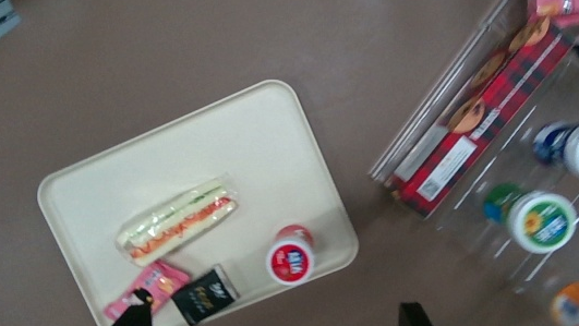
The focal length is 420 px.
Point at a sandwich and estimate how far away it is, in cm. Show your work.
Location: (180, 220)
Opposite edges: (122, 252), (230, 187)
Size in pixels = sqrt((230 - 122)^2 + (252 - 187)^2) = 126 px
True size: about 15.2 cm
Distance = focal length * true size / size in pixels = 420 * 15.2 / 126 = 50.7 cm
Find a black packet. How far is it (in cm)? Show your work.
Location: (206, 296)
Opposite edges: (180, 311), (225, 284)
Size in pixels = sqrt((225 - 180)^2 + (311 - 284)^2) = 52 px
True size: about 7.0 cm
Distance = focal length * true size / size in pixels = 420 * 7.0 / 52 = 56.5 cm
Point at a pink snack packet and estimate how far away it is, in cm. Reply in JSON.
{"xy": [148, 289], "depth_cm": 54.4}
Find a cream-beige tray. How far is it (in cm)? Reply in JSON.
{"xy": [258, 142], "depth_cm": 55.3}
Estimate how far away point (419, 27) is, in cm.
53.0
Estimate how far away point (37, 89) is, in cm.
55.9
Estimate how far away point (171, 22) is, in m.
0.542
